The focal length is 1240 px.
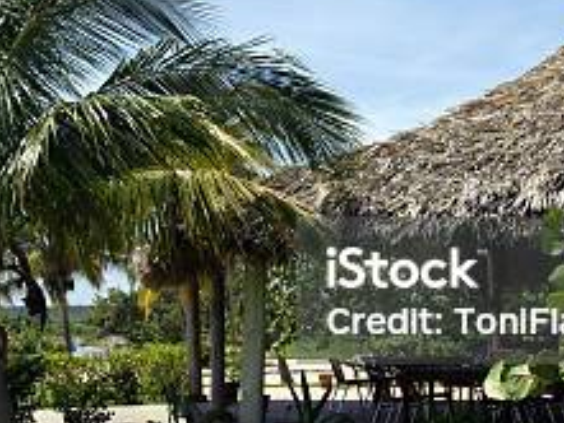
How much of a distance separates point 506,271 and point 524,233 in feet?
17.6

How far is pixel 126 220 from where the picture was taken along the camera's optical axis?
29.6 feet

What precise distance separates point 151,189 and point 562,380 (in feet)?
19.8

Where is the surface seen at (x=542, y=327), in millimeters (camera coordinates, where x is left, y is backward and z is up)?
(-2747, -13694, -1219)

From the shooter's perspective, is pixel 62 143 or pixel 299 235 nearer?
pixel 62 143

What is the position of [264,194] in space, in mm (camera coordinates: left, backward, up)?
(143, -9647, 131)

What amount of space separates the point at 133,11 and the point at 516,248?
6.21 metres

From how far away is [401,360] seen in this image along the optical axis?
450 inches

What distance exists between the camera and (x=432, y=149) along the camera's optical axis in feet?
36.6

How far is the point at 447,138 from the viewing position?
11317mm

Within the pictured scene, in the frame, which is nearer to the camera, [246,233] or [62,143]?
[62,143]

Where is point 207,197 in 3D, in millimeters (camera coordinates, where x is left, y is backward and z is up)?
(539, -9002, 103)

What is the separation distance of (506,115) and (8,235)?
4.66m

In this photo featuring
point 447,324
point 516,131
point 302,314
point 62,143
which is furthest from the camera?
point 302,314

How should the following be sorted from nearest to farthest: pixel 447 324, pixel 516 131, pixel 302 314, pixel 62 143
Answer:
pixel 62 143, pixel 516 131, pixel 447 324, pixel 302 314

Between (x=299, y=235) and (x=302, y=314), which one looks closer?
(x=299, y=235)

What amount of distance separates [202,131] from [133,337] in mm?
26980

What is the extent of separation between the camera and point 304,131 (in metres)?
9.78

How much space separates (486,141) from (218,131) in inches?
126

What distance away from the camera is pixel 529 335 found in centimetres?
1508

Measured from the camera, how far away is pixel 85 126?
8603 millimetres

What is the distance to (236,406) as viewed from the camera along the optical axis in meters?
12.8

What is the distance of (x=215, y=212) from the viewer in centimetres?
945
